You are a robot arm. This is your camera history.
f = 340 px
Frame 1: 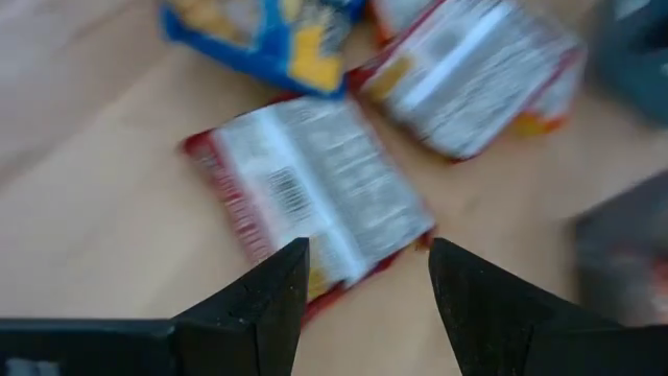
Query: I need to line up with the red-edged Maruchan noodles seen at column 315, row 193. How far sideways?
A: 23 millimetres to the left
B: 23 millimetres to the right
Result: A: 23 millimetres to the left
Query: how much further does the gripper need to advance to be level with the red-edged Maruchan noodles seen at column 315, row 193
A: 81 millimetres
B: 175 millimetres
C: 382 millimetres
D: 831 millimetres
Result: A: 81 millimetres
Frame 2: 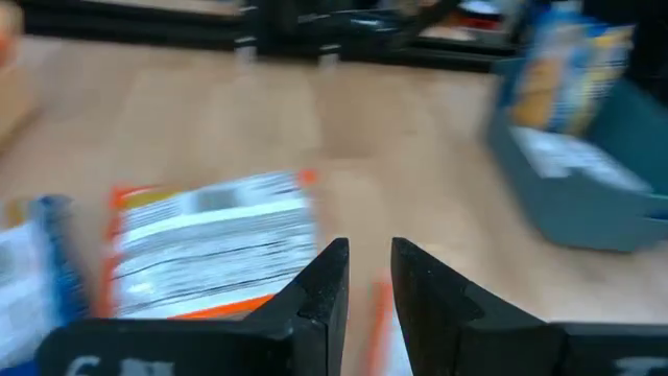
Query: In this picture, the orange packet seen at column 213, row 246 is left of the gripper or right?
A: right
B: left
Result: B: left
